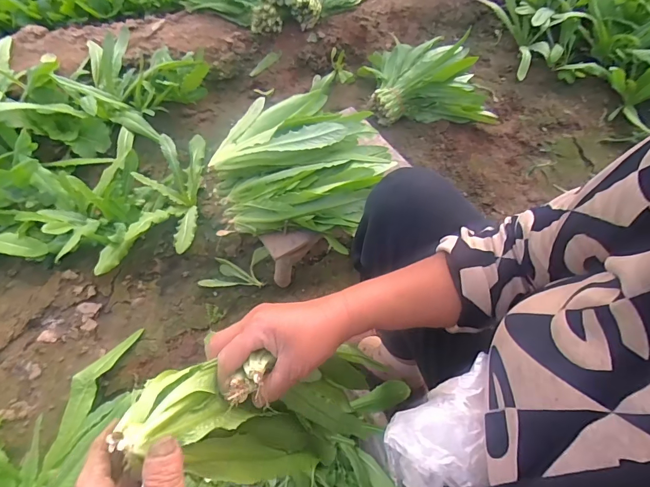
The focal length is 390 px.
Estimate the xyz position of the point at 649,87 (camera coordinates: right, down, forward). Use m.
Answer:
(0.929, -0.447, 1.124)

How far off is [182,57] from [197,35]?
128mm

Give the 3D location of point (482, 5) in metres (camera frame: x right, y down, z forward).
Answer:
(0.515, -0.780, 1.288)

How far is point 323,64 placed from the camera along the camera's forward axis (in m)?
1.26

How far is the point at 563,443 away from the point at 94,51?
4.494 ft

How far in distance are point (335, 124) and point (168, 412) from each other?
22.75 inches

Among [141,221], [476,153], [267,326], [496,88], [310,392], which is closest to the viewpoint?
[267,326]

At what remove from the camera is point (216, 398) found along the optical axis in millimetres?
332

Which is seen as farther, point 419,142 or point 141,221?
point 419,142

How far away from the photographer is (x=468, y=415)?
0.977 feet

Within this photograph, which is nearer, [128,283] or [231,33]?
[128,283]

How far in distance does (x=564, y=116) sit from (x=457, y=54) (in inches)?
14.55

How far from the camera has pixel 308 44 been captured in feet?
4.07

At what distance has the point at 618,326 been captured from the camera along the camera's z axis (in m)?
0.22

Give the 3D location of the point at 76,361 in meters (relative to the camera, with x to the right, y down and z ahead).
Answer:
(-0.487, 0.231, 0.769)

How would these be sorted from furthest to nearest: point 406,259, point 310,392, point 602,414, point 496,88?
point 496,88 → point 406,259 → point 310,392 → point 602,414

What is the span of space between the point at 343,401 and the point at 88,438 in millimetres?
441

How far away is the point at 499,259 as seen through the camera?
370 mm

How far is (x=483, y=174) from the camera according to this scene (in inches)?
40.62

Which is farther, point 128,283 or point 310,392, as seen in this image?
point 128,283

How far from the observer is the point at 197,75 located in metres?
1.09

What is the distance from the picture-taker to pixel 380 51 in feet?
4.16

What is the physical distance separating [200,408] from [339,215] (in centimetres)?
43.9
